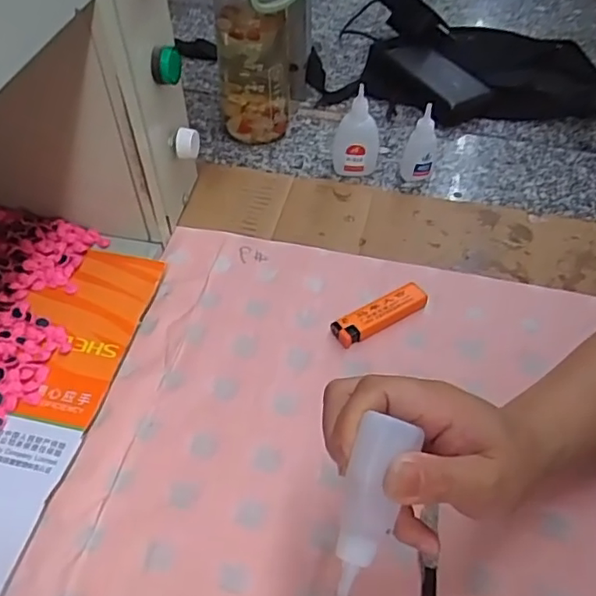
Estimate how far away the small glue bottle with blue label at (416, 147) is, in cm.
58.9
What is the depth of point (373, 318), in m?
0.472
